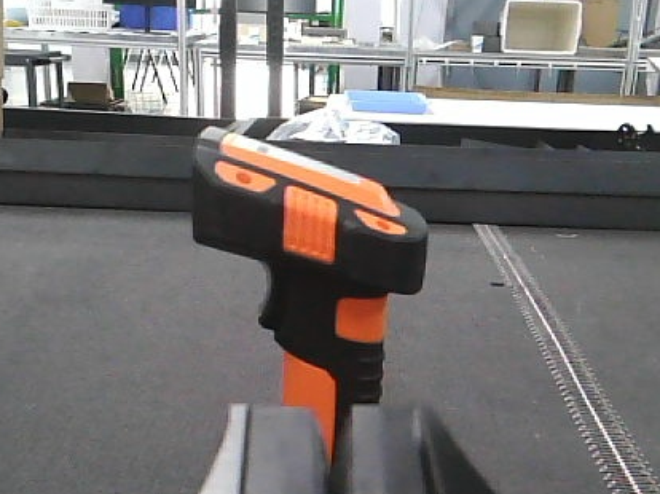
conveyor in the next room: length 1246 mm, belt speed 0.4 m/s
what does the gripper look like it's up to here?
it seems to be gripping or picking up a handheld tool by its handle.
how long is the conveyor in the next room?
1246 mm
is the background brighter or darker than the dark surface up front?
brighter, almost washed out
From the camera, how far is the scanner gun at (308, 236) in mm? Tell me briefly.
Estimated at 293 mm.
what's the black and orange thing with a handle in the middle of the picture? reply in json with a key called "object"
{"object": "handheld barcode scanner"}
